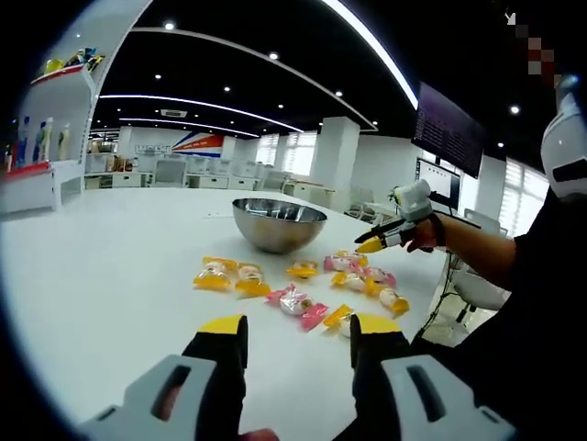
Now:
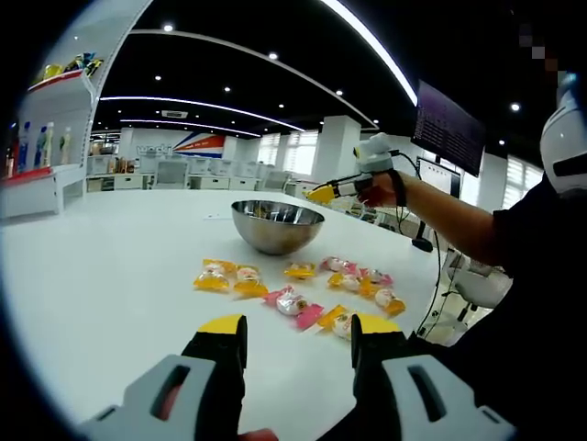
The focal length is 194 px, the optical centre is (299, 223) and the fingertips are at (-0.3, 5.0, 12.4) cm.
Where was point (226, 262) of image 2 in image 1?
[227, 260]
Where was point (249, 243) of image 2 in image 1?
[250, 241]
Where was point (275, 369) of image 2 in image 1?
[277, 369]
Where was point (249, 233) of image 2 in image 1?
[251, 231]
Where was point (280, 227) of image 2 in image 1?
[282, 224]
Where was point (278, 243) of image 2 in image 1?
[280, 241]
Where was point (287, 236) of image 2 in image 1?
[289, 234]
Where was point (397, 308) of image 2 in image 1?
[402, 307]
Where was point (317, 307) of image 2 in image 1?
[322, 306]
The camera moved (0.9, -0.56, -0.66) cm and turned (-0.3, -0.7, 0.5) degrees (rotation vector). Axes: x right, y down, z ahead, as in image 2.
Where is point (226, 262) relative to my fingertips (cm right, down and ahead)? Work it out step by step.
Same point in image 1: (227, 260)
Lens distortion: small
Without the rotation = (227, 260) rotated by (0.3, 0.7, -0.5) degrees = (230, 259)
Shift in x = 230 - 226 = 4 px, too small to triangulate
Estimated depth ≈ 30.3 cm
Right of the camera ≈ -12.1 cm
Down from the camera ≈ 6.4 cm
From the fingertips = (right, down, depth) - fingertips = (-12.1, 6.4, 30.3) - (-0.3, 5.0, 12.4) = (-11.8, 1.4, 17.9) cm
Between the fingers? no
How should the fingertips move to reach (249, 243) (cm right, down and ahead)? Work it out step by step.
Same point in image 1: (250, 241)
Lens distortion: small
Without the rotation = (250, 241) rotated by (0.3, 0.7, -0.5) degrees = (253, 240)
Shift in x = 253 - 249 = 4 px, too small to triangulate
Estimated depth ≈ 37.0 cm
Right of the camera ≈ -9.7 cm
Down from the camera ≈ 3.9 cm
From the fingertips = (right, down, depth) - fingertips = (-9.7, 3.9, 37.0) - (-0.3, 5.0, 12.4) = (-9.4, -1.1, 24.6) cm
Between the fingers? no
